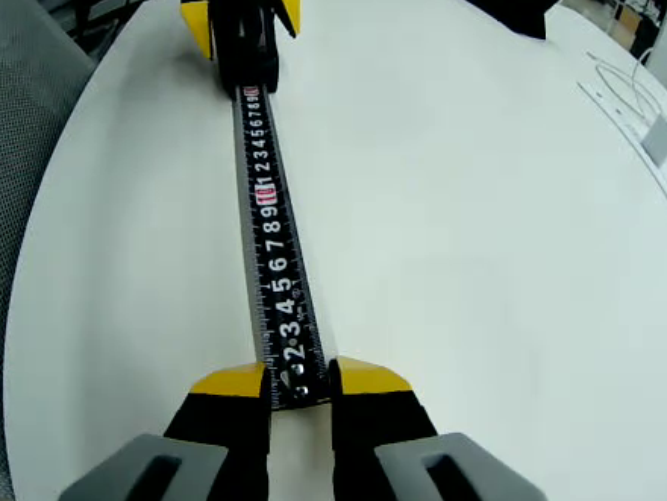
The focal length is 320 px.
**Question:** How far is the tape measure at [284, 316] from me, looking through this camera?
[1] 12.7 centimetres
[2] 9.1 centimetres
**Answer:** 1

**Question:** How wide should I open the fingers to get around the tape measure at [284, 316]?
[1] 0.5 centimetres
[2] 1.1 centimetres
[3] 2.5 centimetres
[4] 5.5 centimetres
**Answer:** 3

